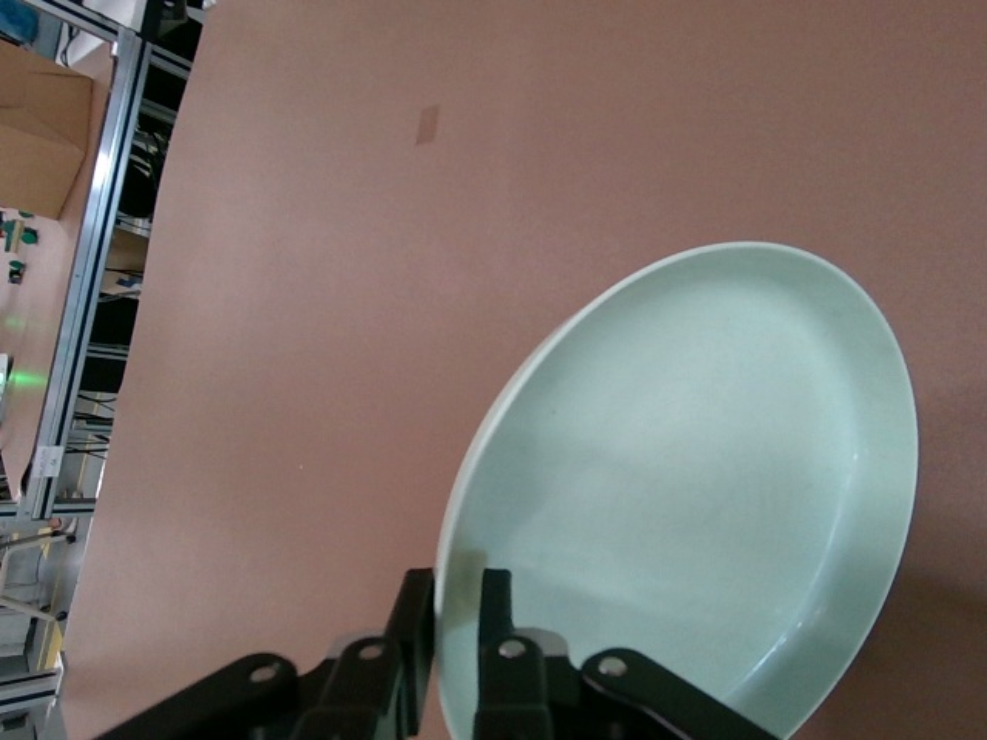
Which way, up or down in its own camera frame, should the end effector shift to point directly at the plate at (x=694, y=494)? Tell me briefly.
Up, as the camera sees it.
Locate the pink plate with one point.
This photo doesn't show any pink plate.
